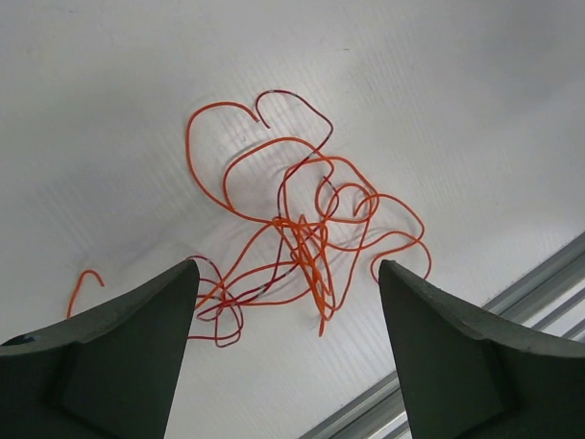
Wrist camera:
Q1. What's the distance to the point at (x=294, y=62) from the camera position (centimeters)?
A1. The point at (x=294, y=62) appears at a camera distance of 23.3 centimetres.

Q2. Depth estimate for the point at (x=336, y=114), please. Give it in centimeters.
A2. In camera coordinates, the point at (x=336, y=114) has a depth of 24.6 centimetres.

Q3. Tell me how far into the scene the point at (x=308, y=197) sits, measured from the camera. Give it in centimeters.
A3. In camera coordinates, the point at (x=308, y=197) has a depth of 25.2 centimetres.

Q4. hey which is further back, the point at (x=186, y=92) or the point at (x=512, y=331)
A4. Of the two, the point at (x=186, y=92) and the point at (x=512, y=331), the farther is the point at (x=186, y=92).

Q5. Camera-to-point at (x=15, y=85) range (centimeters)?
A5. In this image, the depth of the point at (x=15, y=85) is roughly 19.8 centimetres.

